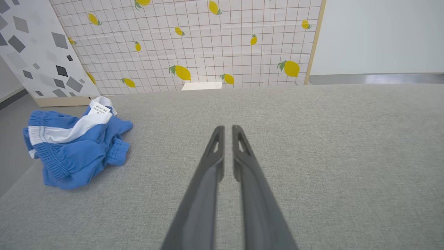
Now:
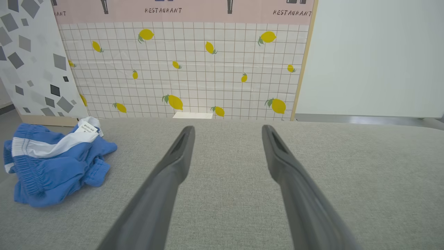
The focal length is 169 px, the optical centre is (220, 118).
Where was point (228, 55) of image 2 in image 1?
[234, 15]
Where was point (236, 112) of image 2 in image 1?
[246, 79]
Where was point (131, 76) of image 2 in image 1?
[134, 49]
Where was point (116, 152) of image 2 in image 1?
[132, 130]
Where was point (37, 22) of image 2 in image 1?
[29, 0]
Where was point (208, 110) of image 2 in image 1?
[217, 78]
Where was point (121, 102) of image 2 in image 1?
[129, 77]
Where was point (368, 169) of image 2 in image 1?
[395, 134]
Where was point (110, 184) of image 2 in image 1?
[132, 163]
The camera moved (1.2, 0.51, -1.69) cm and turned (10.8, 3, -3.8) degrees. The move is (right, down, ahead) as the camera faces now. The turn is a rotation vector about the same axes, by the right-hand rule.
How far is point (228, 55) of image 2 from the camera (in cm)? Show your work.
In image 1: (234, 15)
Lens distortion: small
With the camera's turn undone = (234, 15) rotated by (-10.8, -3, 3.8) degrees = (229, 56)
Disparity in x = 229 − 228 = 1 px, too small to triangulate
Depth ≈ 84.5 cm
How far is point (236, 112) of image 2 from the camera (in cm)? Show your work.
In image 1: (246, 79)
Lens distortion: small
With the camera's turn undone = (246, 79) rotated by (-10.8, -3, 3.8) degrees = (238, 113)
Disparity in x = 238 − 236 = 2 px, too small to triangulate
Depth ≈ 98.1 cm
